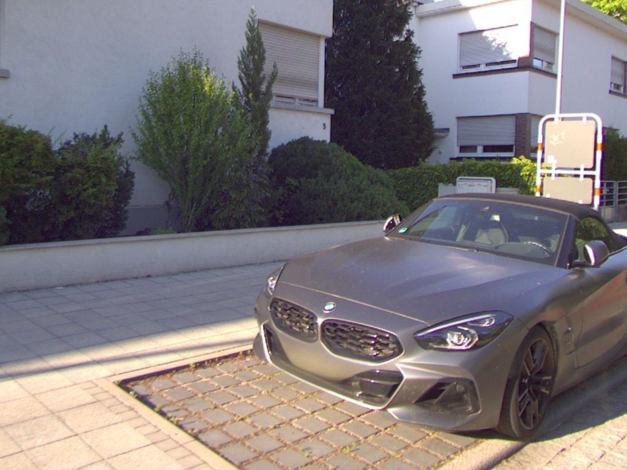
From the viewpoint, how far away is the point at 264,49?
1050 cm

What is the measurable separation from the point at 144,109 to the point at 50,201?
7.27 feet

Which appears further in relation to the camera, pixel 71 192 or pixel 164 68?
pixel 164 68

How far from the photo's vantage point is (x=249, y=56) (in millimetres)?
10483

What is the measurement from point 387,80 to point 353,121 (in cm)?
156

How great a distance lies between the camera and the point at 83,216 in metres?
7.84

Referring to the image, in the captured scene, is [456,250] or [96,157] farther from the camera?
[96,157]

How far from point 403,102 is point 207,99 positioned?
10.0 m

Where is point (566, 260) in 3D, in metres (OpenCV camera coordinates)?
(1.72, 0.16, 4.57)

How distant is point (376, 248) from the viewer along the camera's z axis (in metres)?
4.55

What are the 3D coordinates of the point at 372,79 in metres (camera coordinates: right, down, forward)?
(1.70, -4.36, 17.79)

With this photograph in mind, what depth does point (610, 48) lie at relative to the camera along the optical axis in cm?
2750

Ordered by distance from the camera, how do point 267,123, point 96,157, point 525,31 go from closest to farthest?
point 96,157, point 267,123, point 525,31

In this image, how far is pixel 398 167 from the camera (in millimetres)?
17712

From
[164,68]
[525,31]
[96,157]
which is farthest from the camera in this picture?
[525,31]

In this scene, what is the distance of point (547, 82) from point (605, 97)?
5.95m

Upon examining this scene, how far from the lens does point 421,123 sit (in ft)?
61.4

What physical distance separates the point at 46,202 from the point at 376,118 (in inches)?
471

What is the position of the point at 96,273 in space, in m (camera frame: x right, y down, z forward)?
(-2.43, 0.42, 6.56)

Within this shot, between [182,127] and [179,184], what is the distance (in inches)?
36.9

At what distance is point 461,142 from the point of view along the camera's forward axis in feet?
78.9

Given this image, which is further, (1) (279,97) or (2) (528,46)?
(2) (528,46)

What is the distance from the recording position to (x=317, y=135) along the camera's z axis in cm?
1362
